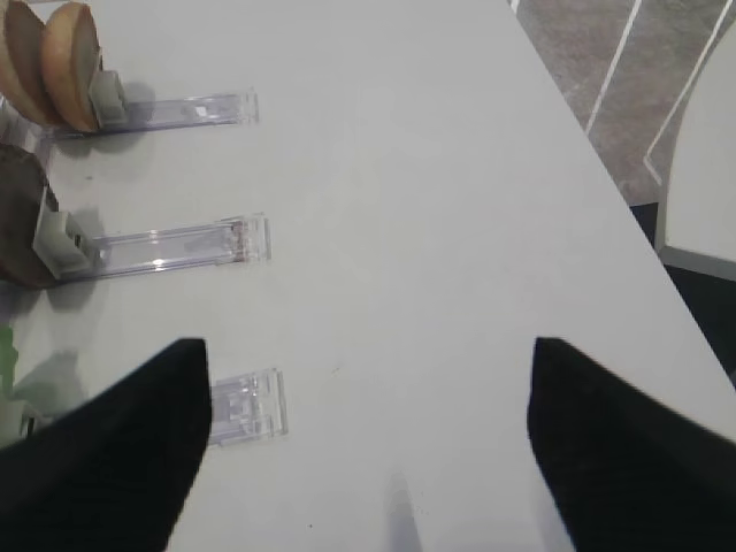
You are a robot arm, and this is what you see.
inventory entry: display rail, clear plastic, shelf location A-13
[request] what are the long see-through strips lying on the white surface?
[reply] they look like clear plastic tracks or rails, with items lined up along them at the left.
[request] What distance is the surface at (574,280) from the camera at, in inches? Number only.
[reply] 15.4
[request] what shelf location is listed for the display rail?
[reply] shelf location A-13
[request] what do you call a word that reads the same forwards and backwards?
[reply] it's called a palindrome.
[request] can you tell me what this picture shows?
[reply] a white surface with three clear plastic tracks holding round tan, dark brown and green items at the left, with two blurry dark gripper fingers at the bottom.
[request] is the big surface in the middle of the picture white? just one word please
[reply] yes
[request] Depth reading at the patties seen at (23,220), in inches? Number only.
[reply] 13.5
